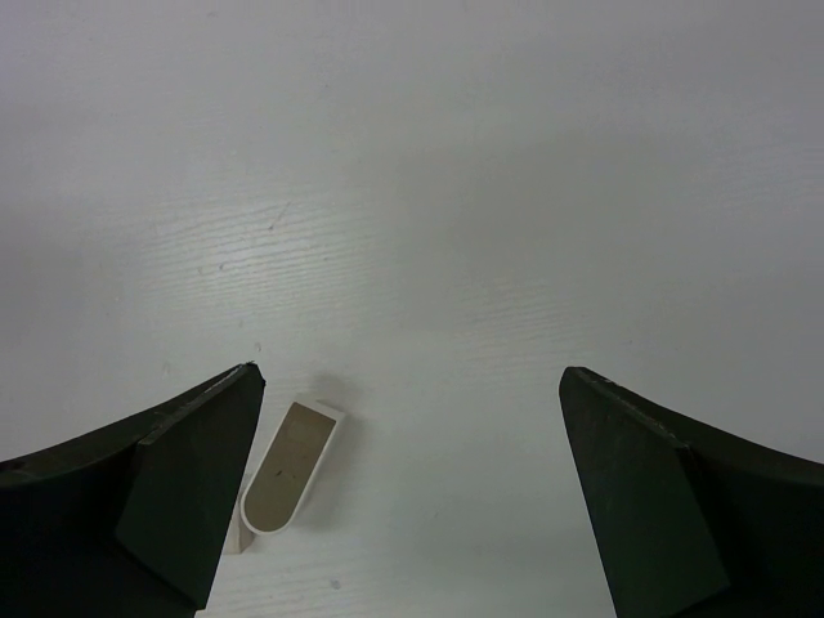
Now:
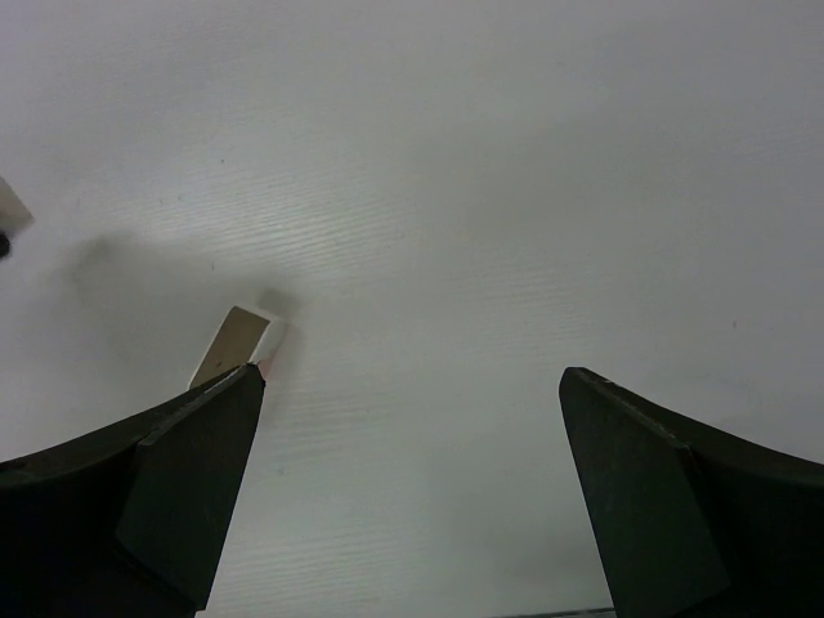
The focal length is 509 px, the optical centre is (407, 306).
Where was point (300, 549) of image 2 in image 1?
out of view
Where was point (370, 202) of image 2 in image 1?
[439, 282]
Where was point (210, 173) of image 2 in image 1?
[257, 242]
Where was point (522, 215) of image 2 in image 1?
[604, 301]
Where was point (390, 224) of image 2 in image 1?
[462, 307]
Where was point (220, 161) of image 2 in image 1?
[269, 229]
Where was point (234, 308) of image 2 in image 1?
[294, 404]
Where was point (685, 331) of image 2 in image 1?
[779, 430]
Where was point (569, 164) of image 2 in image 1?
[654, 247]
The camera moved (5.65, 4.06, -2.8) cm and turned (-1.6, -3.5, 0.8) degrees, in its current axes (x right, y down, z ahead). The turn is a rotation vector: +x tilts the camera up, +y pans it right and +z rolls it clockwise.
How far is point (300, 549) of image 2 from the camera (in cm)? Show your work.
Match in image 1: out of view, so can't triangulate
Depth by eye ≈ 29.0 cm
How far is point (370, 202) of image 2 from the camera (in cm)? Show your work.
Match in image 1: (439, 282)
Lens distortion: small
With the camera's turn undone = (439, 282) rotated by (1.6, 3.5, -0.8) degrees = (470, 267)
Disparity in x = 470 − 370 = 100 px
Pixels from centre = 470 − 407 = 63 px
Depth = (focal length × move right − pixels from centre × move ahead) ÷ disparity = (509 × 5.65 − 63 × (-2.8)) ÷ 100 = (2875.85 − (-176.4)) ÷ 100 = 3052.25 ÷ 100 = 30.5 cm
